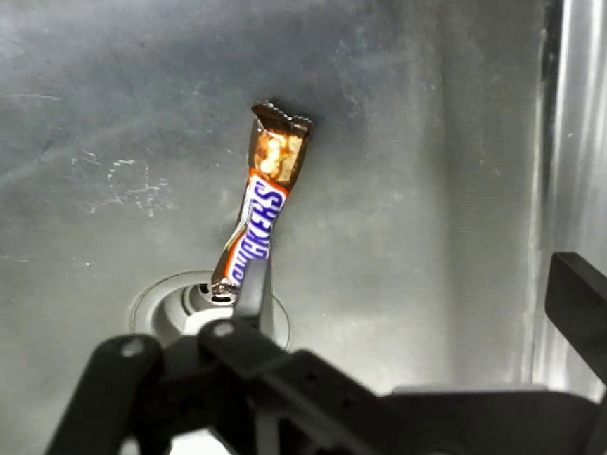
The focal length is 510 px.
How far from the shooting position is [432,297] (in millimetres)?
354

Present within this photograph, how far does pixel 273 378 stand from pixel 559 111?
121 mm

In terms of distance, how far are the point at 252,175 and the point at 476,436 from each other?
21.2cm

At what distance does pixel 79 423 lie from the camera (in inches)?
3.41

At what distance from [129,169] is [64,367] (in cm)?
18.3

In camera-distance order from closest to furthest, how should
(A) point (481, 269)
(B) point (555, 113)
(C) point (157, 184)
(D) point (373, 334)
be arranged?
(B) point (555, 113) < (C) point (157, 184) < (A) point (481, 269) < (D) point (373, 334)

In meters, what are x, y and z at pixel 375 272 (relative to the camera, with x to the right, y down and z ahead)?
(0.049, 0.030, 0.345)

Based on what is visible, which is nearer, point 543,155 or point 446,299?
point 543,155

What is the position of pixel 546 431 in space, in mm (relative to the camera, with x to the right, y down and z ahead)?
(39, 33, 83)

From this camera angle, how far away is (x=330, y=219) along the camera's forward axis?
32.1 centimetres

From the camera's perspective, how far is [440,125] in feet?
0.928

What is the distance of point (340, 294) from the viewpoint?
357 millimetres

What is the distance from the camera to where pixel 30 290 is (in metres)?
0.345

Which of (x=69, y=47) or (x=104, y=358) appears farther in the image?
(x=69, y=47)

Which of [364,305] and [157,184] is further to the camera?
[364,305]

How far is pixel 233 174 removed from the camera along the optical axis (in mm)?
302

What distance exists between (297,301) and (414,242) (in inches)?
3.64

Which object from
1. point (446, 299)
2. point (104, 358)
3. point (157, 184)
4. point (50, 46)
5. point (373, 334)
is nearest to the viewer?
point (104, 358)

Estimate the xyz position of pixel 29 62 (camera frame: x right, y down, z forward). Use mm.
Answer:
(-138, -84, 261)

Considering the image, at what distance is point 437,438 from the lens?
74 millimetres

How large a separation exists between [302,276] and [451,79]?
15.9 cm

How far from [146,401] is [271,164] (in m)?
0.185

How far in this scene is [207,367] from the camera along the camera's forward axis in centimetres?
11.0
